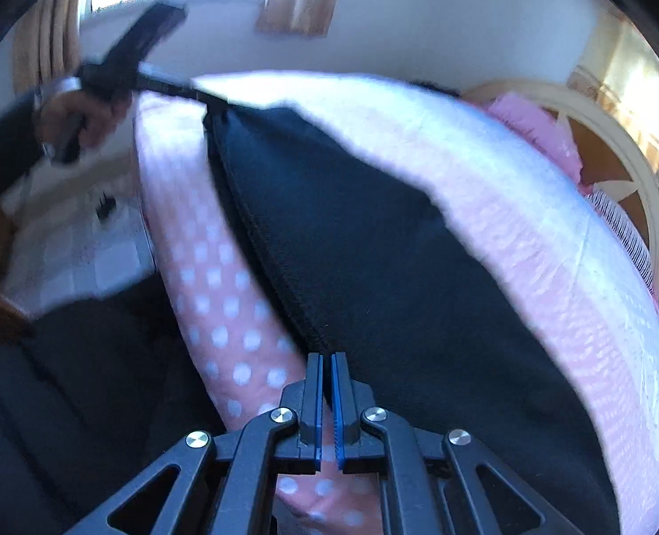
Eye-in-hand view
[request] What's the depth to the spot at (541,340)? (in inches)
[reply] About 7.4 in from the camera.
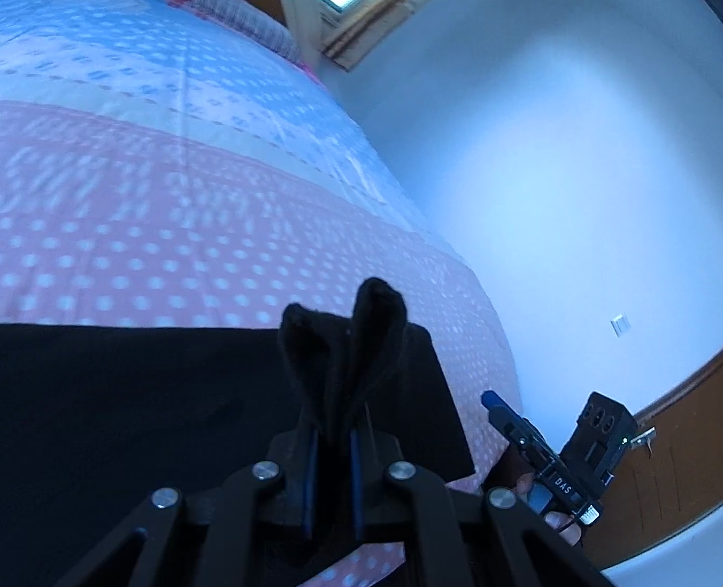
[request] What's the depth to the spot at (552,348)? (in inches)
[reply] About 45.2 in from the camera.
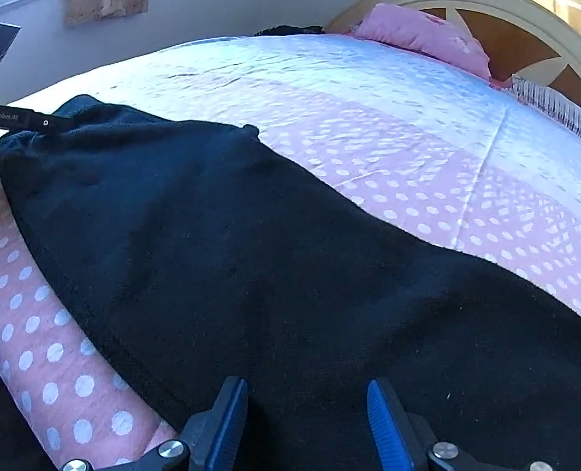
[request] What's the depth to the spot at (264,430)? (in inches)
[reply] About 4.2 in from the camera.
